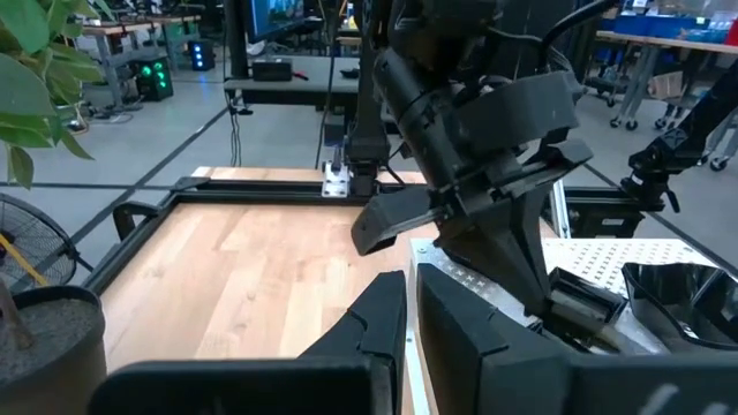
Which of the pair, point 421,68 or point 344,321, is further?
point 421,68

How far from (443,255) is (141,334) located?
0.372 m

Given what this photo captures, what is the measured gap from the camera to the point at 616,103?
456.5 cm

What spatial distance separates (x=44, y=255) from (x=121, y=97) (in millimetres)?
3699

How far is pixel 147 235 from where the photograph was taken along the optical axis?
2.018ft

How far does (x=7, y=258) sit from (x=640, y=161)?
209.1 cm

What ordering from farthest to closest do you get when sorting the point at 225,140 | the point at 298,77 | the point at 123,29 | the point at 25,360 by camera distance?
1. the point at 123,29
2. the point at 225,140
3. the point at 298,77
4. the point at 25,360

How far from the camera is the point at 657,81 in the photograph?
3860mm

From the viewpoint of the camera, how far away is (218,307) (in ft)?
1.622

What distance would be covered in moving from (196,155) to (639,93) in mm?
4546

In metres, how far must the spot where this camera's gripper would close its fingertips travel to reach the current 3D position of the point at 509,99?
0.137

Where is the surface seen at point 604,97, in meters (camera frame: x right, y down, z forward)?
(2.953, -1.446, 4.690)

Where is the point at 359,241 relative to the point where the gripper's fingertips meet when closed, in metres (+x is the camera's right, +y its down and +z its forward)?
(-0.018, -0.001, 0.112)

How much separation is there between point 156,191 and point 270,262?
8.068ft

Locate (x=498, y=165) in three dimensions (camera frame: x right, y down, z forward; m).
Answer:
(0.081, -0.029, 0.238)

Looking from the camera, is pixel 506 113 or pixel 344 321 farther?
pixel 506 113

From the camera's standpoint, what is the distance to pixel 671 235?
2298mm

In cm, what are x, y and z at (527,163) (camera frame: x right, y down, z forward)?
(11.2, -3.5, 26.8)

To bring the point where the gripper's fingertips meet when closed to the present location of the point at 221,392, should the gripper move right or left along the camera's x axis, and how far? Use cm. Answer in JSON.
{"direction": "left", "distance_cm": 2.4}

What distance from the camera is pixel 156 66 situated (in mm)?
4622

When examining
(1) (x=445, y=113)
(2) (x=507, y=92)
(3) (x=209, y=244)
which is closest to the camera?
(2) (x=507, y=92)

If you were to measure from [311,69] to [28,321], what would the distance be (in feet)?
3.457

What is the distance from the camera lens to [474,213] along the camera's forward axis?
0.224 metres

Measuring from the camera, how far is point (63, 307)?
36.7 centimetres

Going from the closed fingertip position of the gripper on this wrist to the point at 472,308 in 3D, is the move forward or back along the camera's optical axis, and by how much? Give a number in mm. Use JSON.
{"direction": "back", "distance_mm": 34}

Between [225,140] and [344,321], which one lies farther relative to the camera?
[225,140]

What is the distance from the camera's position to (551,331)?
0.784ft
